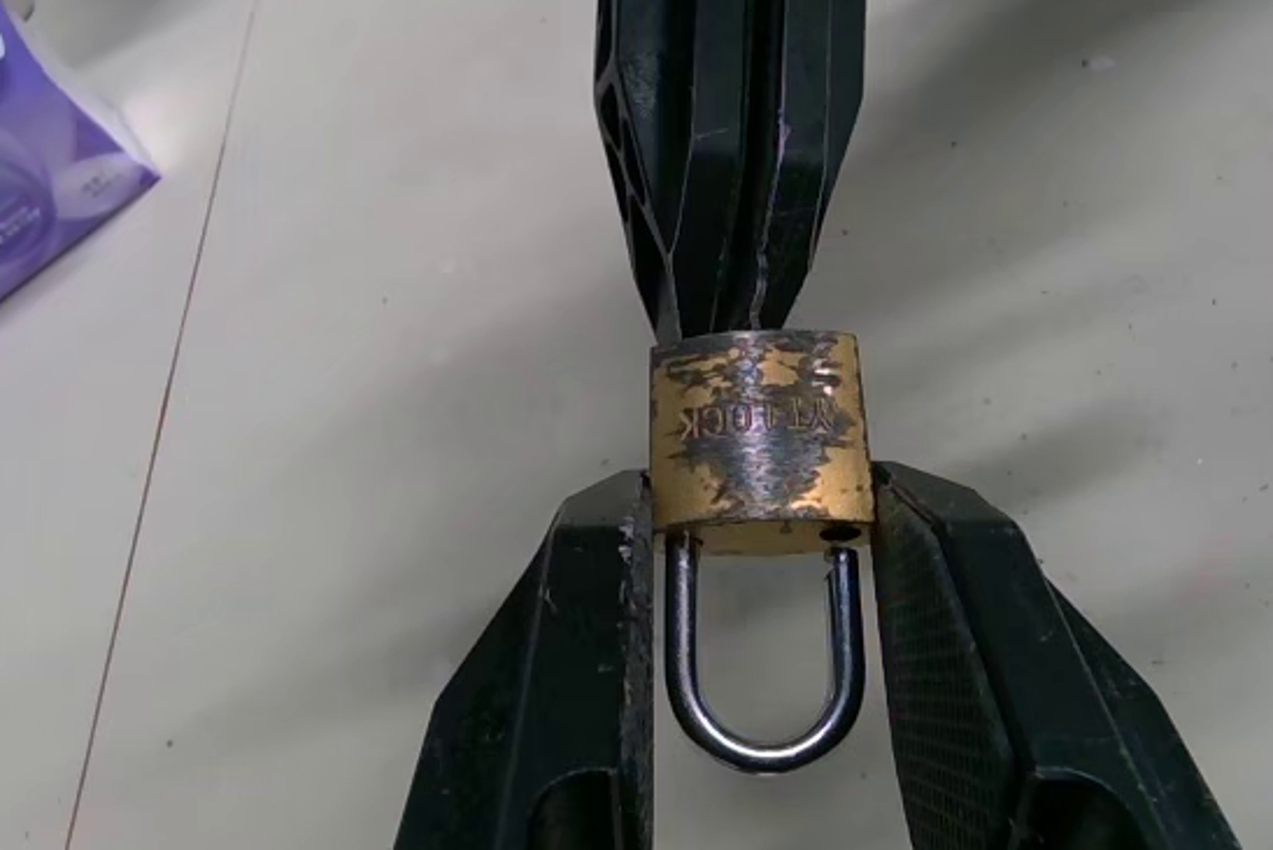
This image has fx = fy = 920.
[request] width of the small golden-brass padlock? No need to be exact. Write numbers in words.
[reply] Twenty-three millimetres.
